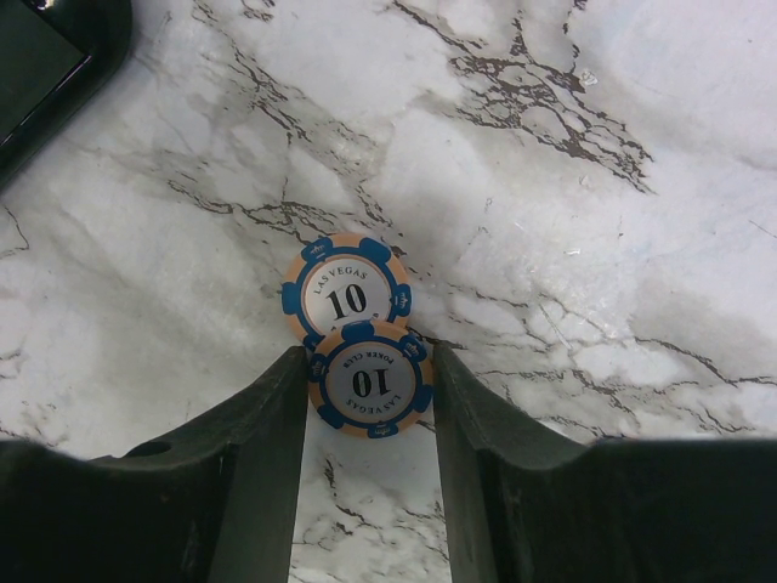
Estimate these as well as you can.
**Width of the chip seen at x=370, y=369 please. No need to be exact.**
Somewhere near 29 millimetres.

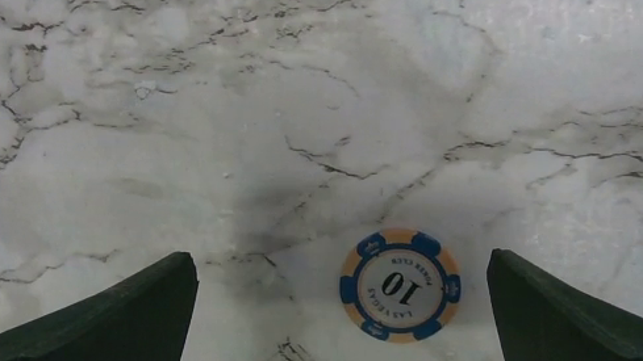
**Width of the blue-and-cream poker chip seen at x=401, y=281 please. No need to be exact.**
Somewhere near 40 millimetres.

